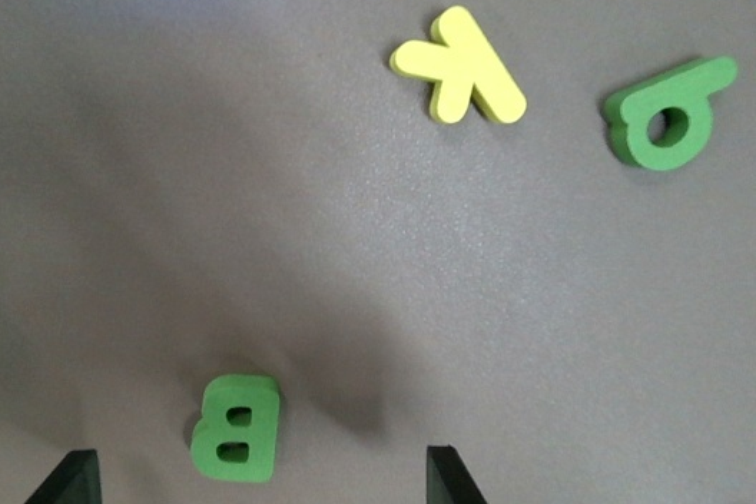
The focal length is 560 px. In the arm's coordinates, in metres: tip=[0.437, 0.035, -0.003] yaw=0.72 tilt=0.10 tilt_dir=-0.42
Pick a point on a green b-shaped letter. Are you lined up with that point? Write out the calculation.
Green b-shaped letter: at (232, 447)
Going straight down, the gripper lands at: (264, 457)
Offset right in the image ≈ -0.009 m
Offset up in the image ≈ 0.002 m
Image right, in the arm's axes = (cos(yaw), sin(yaw)) = (cos(0.72), sin(0.72)) = (0.752, 0.659)
Image up, in the arm's axes = (-sin(yaw), cos(yaw)) = (-0.659, 0.752)
Move = offset right × image right + offset up × image up = -0.009 × (0.752, 0.659) + 0.002 × (-0.659, 0.752) = (-0.008, -0.004) m
New position = tip + move = (0.437, 0.035) + (-0.008, -0.004) = (0.429, 0.031) m
Distance to move = √((-0.008)² + (-0.004)²) = 0.009 m
Lined up (within 0.02 m)? 0.009 < 0.02, so yes
